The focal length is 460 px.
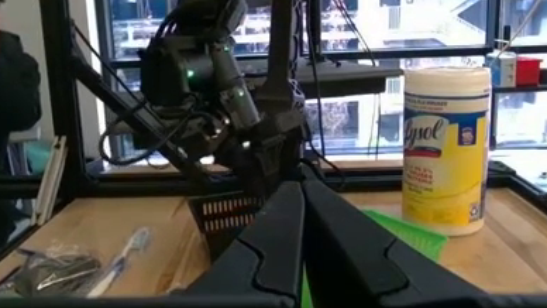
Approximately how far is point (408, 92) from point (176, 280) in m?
0.363

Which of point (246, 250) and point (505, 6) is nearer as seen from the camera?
point (246, 250)

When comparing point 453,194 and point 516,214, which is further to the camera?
point 516,214

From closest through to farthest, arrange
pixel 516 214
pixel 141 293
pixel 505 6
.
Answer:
pixel 141 293 → pixel 516 214 → pixel 505 6

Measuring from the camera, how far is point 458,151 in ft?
1.860

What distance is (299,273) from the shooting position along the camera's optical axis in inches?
2.62

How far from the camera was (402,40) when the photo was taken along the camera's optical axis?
351.8cm

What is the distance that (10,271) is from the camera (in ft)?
1.755

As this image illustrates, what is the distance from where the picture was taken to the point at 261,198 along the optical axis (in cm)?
62.6

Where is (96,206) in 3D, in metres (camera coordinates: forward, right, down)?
(0.734, -0.283, 0.084)

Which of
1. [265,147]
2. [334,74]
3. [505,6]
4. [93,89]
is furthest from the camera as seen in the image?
[505,6]

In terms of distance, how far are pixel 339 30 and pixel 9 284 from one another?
3295 millimetres

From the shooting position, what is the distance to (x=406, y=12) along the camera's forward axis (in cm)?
347.6

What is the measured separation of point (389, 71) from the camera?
4.054 feet

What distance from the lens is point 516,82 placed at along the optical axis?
2.203 m

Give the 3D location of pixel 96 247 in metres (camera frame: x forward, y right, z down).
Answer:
(0.600, -0.230, 0.121)

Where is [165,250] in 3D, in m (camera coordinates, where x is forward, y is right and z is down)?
(0.584, -0.136, 0.120)

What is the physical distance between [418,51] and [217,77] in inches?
129.83

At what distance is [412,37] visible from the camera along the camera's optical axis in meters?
3.509

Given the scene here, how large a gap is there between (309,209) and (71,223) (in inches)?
26.28

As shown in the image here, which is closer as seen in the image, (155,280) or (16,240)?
(155,280)

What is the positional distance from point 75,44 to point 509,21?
3.556 meters

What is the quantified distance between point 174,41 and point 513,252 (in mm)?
466
